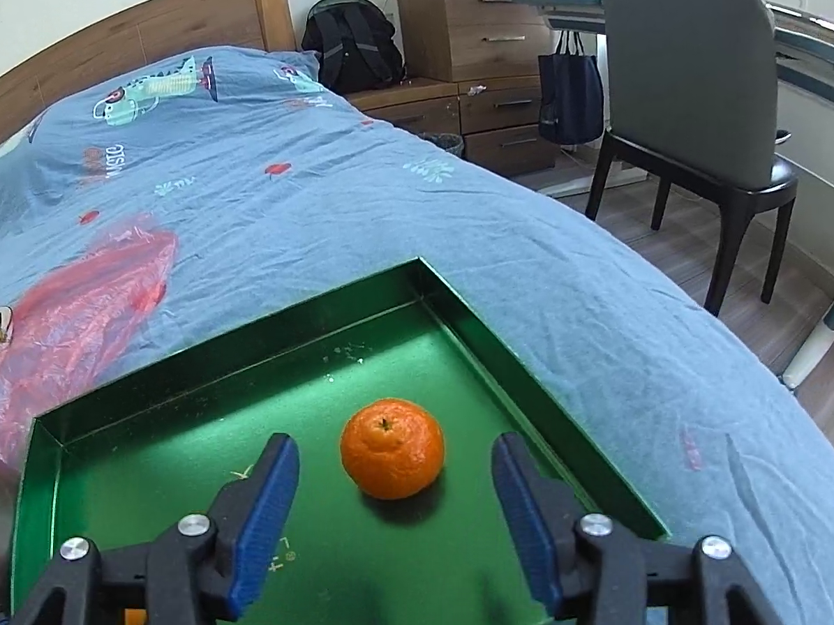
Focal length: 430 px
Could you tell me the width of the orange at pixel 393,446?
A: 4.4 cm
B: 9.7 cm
A

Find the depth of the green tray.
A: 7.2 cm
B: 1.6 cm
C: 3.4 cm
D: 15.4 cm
D

